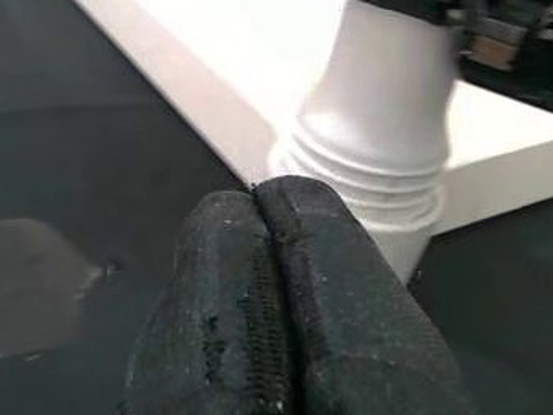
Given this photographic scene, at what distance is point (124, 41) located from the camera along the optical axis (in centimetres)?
31.2

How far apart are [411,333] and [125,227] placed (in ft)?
0.537

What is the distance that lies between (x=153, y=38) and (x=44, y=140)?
0.071 meters

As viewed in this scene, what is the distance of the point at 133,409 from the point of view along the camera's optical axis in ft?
0.206

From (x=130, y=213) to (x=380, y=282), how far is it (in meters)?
0.165

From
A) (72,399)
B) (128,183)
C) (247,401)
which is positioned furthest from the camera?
(128,183)

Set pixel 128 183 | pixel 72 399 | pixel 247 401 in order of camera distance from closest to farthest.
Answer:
pixel 247 401 → pixel 72 399 → pixel 128 183

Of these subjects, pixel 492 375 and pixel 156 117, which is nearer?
pixel 492 375

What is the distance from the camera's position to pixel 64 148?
0.808 ft

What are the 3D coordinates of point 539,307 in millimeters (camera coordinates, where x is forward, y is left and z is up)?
(230, -85, -32)

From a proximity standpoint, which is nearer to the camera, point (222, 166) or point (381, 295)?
point (381, 295)

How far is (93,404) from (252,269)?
111 millimetres

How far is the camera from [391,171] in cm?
17.4

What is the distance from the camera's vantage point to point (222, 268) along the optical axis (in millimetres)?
71

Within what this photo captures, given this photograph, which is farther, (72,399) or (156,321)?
(72,399)

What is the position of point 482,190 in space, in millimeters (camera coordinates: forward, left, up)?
(242, -72, 7)

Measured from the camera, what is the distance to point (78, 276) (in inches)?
7.72

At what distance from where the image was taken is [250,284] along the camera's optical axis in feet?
0.228

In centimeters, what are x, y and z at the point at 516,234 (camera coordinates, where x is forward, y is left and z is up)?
(26.0, -8.9, -0.9)

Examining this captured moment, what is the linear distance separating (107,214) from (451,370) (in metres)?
0.173

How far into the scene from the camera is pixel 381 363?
63mm

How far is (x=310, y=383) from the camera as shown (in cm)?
6.3

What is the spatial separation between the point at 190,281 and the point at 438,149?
0.118 m
